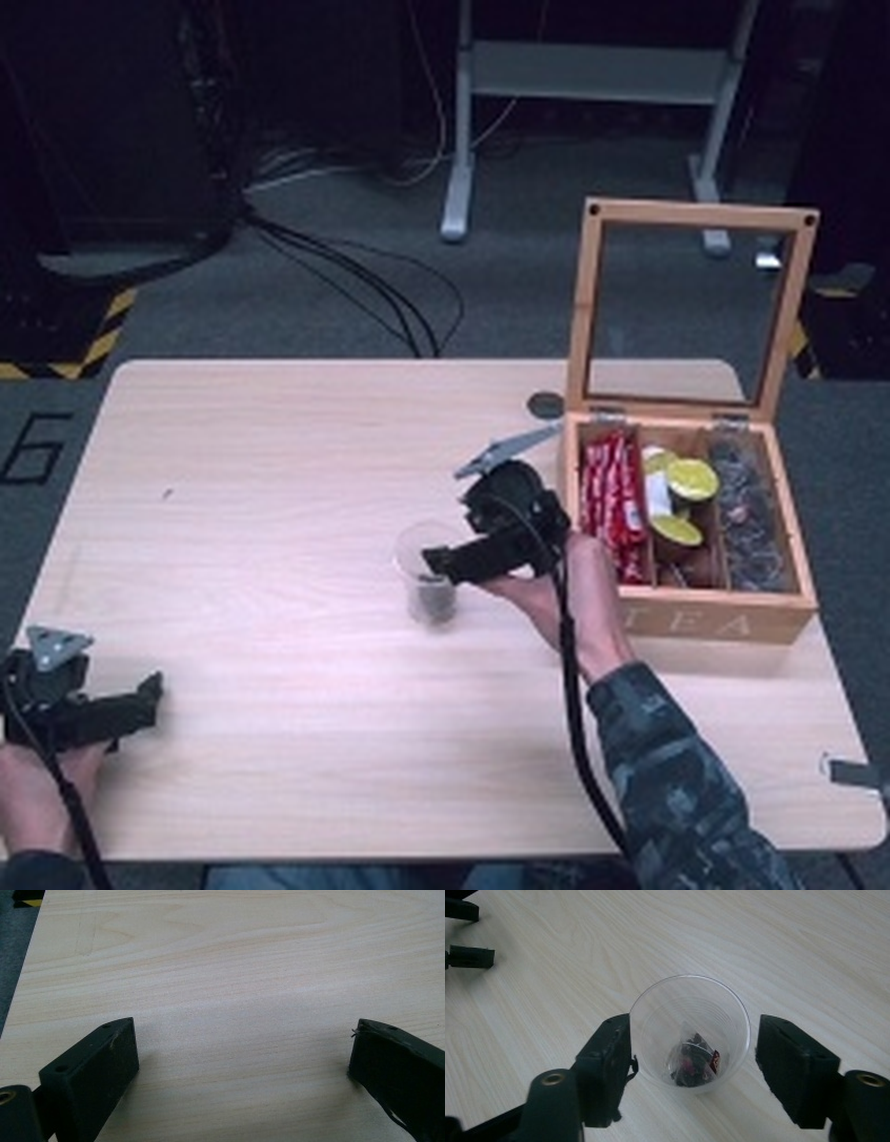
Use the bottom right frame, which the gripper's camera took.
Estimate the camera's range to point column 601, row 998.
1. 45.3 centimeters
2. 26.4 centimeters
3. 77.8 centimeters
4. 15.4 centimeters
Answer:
2. 26.4 centimeters
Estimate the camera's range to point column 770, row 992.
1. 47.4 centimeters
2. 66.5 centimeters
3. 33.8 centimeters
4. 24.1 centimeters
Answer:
4. 24.1 centimeters
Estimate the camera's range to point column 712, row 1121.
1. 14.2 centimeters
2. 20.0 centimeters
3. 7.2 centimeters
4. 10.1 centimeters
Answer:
2. 20.0 centimeters
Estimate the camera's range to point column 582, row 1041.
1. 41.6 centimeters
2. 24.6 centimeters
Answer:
2. 24.6 centimeters
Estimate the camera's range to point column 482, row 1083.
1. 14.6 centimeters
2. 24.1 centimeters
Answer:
2. 24.1 centimeters
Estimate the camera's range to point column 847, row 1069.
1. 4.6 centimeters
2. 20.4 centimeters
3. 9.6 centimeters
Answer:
2. 20.4 centimeters
